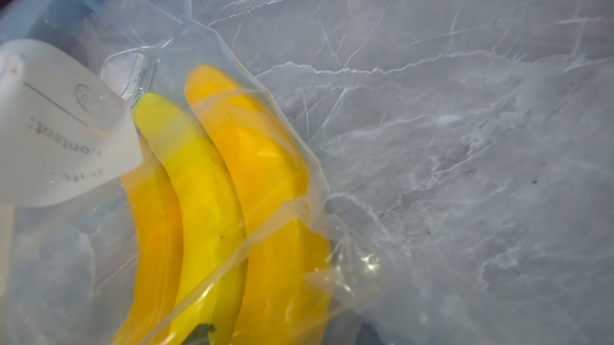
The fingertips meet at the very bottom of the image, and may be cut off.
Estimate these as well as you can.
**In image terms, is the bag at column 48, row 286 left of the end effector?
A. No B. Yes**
B

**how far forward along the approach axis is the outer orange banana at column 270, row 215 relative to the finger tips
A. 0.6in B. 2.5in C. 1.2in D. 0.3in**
C

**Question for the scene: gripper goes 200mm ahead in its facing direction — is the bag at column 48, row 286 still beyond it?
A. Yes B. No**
B

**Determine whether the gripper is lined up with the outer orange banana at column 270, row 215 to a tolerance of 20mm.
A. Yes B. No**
B

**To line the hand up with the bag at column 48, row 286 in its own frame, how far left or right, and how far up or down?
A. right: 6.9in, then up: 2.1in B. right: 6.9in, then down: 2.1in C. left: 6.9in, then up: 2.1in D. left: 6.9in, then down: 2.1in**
D

